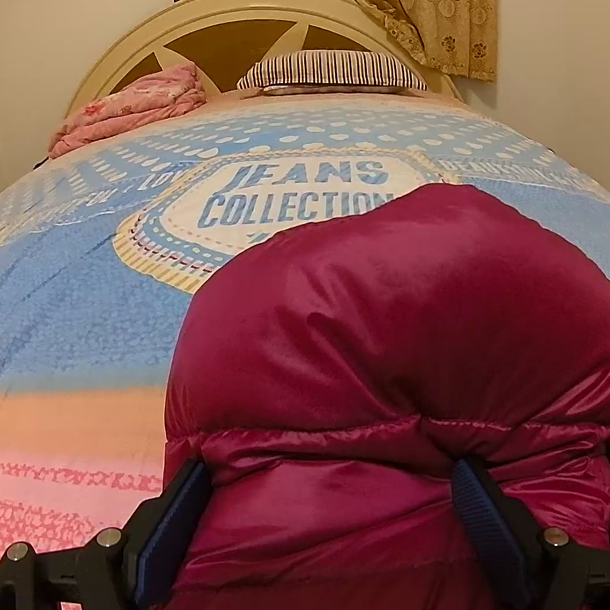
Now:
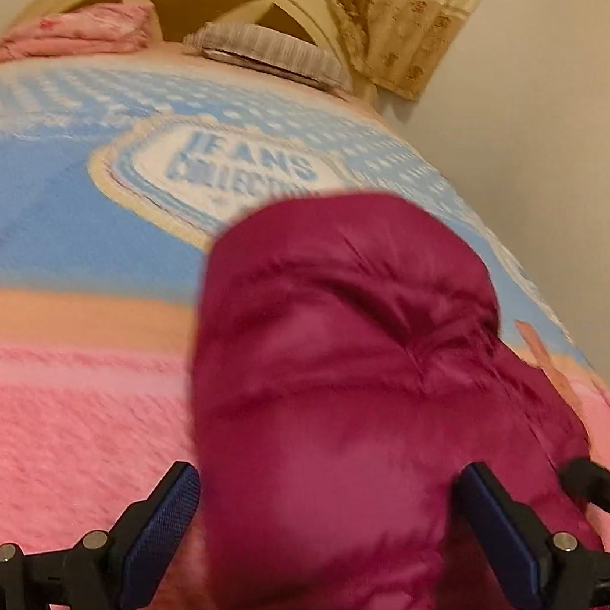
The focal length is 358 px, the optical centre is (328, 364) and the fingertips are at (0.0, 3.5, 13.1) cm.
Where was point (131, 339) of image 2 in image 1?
[121, 443]
